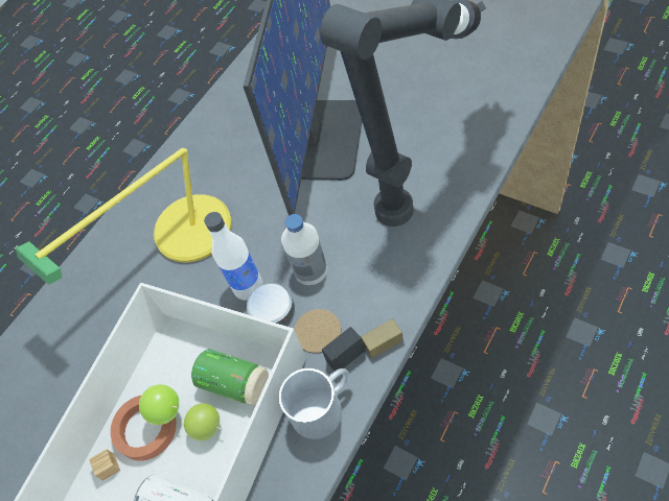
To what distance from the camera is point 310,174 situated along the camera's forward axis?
142.1cm

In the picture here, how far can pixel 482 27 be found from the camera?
5.221ft

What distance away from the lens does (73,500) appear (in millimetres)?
1137

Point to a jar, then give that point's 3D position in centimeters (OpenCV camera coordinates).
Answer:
(229, 376), at (-17.6, 21.1, 114.0)

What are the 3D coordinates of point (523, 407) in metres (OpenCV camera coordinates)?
(0.558, 0.465, 2.014)

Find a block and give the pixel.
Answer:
[105,464]

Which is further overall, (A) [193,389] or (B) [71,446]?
(A) [193,389]

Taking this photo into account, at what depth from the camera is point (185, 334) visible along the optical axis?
1.273m

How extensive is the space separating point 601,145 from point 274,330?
1780 mm

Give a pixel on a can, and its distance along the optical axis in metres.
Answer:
(271, 304), 1.243 metres

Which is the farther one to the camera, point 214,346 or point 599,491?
point 599,491

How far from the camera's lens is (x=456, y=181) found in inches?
54.00

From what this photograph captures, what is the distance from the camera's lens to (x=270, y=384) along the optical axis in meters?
1.076

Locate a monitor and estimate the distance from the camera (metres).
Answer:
(293, 100), 1.221 metres

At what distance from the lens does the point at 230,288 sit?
131.5cm

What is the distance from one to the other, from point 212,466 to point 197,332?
254 mm

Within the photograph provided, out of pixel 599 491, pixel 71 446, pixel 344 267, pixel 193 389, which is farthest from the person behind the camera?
pixel 599 491

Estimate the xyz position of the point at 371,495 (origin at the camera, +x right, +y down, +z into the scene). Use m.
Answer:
(0.106, 0.700, 1.945)

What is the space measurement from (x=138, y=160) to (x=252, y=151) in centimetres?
141.8

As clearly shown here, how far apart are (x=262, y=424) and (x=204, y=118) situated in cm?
77.5

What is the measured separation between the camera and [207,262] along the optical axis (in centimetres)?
135.5
